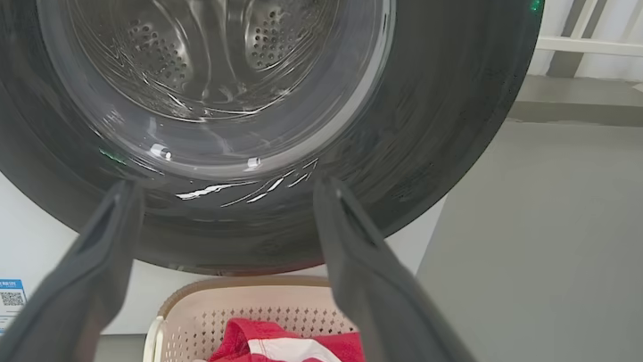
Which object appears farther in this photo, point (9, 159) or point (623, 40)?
point (623, 40)

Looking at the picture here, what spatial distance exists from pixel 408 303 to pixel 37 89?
423 mm

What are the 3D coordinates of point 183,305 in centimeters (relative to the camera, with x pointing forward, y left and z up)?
(55.0, 17.8, -16.4)

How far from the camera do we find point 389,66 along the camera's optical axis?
1.455 feet

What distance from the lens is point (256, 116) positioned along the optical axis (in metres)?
0.496

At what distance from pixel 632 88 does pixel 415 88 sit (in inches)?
72.08

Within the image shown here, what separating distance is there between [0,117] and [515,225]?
1.057 m

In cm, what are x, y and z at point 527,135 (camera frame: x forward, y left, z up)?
(155.3, -65.6, 14.8)

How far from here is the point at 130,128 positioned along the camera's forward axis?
1.491 ft

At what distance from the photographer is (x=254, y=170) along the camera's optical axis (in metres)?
0.486

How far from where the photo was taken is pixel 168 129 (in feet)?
1.556

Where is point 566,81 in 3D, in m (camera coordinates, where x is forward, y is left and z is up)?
(1.845, -0.928, 0.385)

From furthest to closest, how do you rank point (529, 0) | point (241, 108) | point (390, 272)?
point (241, 108) > point (529, 0) > point (390, 272)

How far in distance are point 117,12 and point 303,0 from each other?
19.3 cm

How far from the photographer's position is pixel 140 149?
45.7cm

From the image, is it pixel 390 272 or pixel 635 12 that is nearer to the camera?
pixel 390 272

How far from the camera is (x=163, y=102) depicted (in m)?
0.469

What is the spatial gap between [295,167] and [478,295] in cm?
54.2

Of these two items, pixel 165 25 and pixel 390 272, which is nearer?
pixel 390 272

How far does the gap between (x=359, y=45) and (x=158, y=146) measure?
244 mm

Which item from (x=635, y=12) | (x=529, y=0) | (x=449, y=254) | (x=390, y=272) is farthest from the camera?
(x=635, y=12)

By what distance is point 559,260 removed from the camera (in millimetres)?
1012

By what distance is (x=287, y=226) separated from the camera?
490 mm
